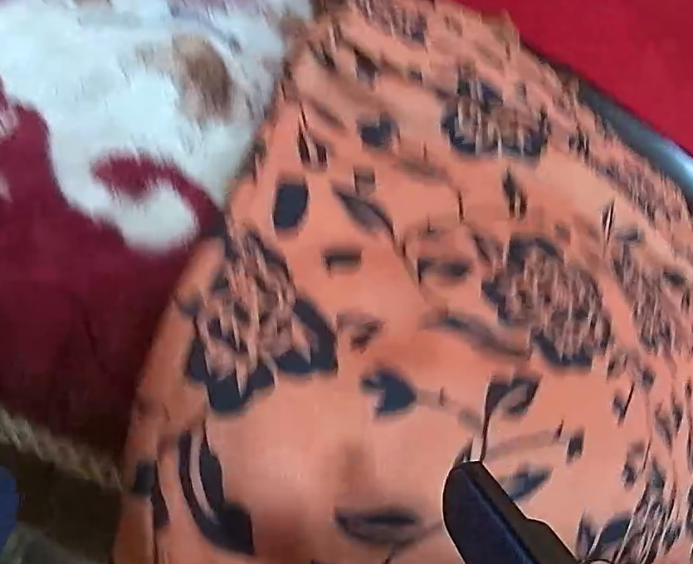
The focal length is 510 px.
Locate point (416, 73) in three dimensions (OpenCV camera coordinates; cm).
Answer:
(4.5, -12.0, 27.9)

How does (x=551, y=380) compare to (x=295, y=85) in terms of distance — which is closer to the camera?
(x=551, y=380)

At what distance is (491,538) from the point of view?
0.086 m

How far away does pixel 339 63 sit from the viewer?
25.5 cm

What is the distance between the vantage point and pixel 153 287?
15.7 cm

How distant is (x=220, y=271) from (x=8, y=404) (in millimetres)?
77

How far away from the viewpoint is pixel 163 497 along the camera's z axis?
11.1 centimetres

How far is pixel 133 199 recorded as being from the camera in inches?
6.76

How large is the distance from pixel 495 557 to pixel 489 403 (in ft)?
0.257

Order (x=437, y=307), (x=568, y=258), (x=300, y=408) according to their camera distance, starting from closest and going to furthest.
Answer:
(x=300, y=408) → (x=437, y=307) → (x=568, y=258)

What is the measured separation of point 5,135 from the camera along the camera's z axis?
15.5 centimetres

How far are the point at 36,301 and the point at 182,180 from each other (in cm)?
7.5

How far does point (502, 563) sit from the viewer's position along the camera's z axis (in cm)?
8.1

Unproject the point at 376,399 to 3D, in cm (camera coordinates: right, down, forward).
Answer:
(0.9, 3.3, 14.2)

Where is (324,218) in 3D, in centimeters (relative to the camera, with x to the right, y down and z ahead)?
(-0.7, -2.3, 18.4)

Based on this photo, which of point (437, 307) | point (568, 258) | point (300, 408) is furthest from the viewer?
point (568, 258)

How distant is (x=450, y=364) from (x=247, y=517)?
0.080m

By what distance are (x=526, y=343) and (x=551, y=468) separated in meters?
0.047

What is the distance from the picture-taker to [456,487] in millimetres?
102

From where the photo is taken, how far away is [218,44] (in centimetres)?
25.2

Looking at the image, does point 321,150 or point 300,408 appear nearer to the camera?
point 300,408

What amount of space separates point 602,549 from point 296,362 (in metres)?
0.143

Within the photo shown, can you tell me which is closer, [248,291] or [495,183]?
[248,291]
